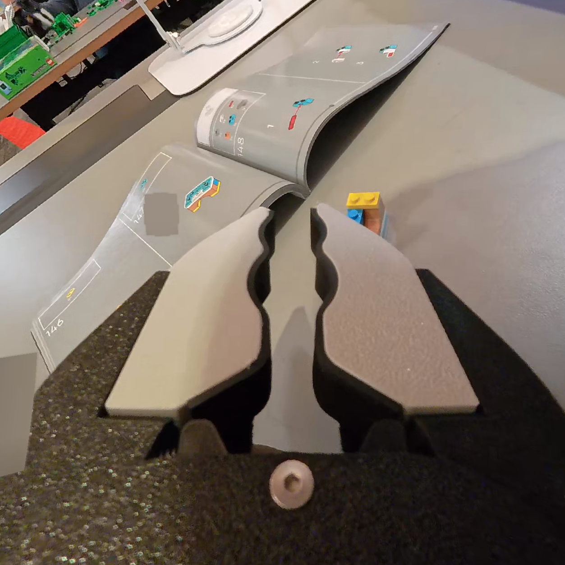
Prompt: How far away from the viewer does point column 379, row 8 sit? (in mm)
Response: 295 mm

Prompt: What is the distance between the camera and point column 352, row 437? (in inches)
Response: 5.8 in

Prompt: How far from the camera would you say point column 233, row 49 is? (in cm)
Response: 37.4 cm

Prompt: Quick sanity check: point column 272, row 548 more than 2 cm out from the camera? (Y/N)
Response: Y

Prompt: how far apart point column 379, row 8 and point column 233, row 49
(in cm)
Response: 16.3 cm

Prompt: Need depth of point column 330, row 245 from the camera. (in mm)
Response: 103 mm

